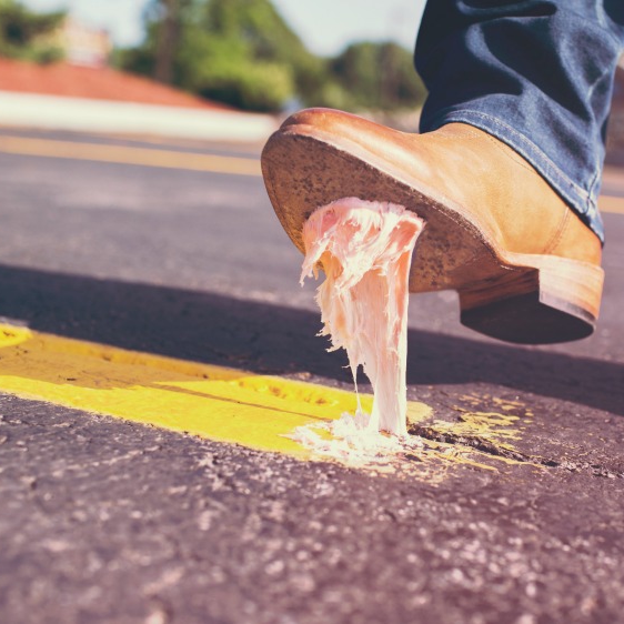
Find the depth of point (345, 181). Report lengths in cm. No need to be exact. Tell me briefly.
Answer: Point (345, 181) is at a depth of 68 centimetres.
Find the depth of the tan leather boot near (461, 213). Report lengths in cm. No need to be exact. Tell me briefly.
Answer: The tan leather boot near (461, 213) is at a depth of 71 centimetres.
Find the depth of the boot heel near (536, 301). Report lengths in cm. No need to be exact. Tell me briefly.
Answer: The boot heel near (536, 301) is at a depth of 79 centimetres.
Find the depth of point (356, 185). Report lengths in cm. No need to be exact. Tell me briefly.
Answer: Point (356, 185) is at a depth of 68 centimetres.
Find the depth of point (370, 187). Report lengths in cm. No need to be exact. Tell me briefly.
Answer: Point (370, 187) is at a depth of 68 centimetres.
